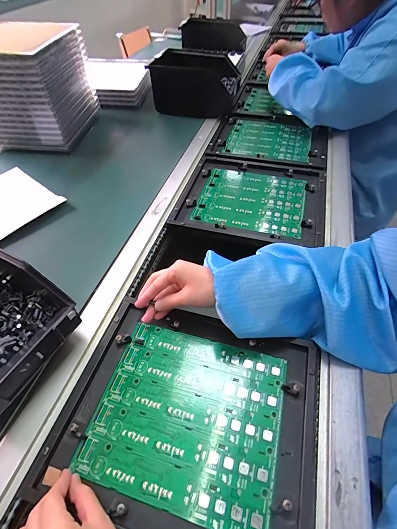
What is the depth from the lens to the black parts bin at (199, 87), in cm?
79.6
